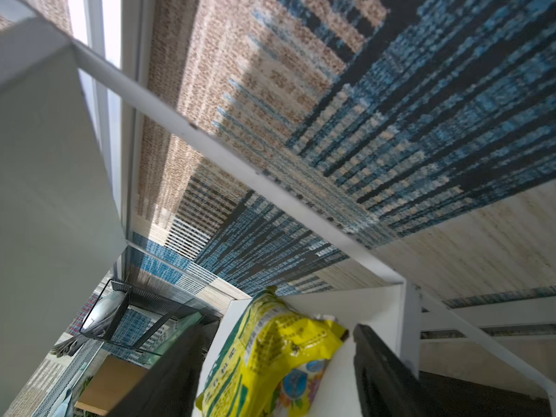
Camera-to-point at (436, 169) range? Answer in a sentence.

Along the camera's viewing axis, the point at (436, 169) is 17.0 cm out.

Tell me the distance from the viewpoint to the point at (68, 95). Tell me briefly.

The point at (68, 95) is at a depth of 8.8 cm.

Can you tell how far the point at (462, 64) is from the camera? Answer in a sentence.

The picture puts the point at (462, 64) at a depth of 12.3 cm.

Say which is nearer to the lens: the point at (424, 399) or the point at (427, 195). Answer in a sentence.

Between the point at (424, 399) and the point at (427, 195), the one closer to the camera is the point at (424, 399).

how far is it the point at (301, 134) to the point at (462, 64)
Answer in a sentence.

The actual distance between the point at (301, 134) and the point at (462, 64) is close to 10.3 cm.

How far away does the point at (301, 134) sit from the point where this was shot? Answer in a sentence.

The distance from the camera to the point at (301, 134) comes out to 18.7 cm.

How far is the point at (188, 272) from me, looking through this camera? Answer in a sentence.

The z-distance from the camera to the point at (188, 272) is 52.8 cm.

How distant is the point at (424, 399) from the point at (68, 95)? Answer in a sentence.

Taking depth into account, the point at (68, 95) and the point at (424, 399) are 14.8 cm apart.

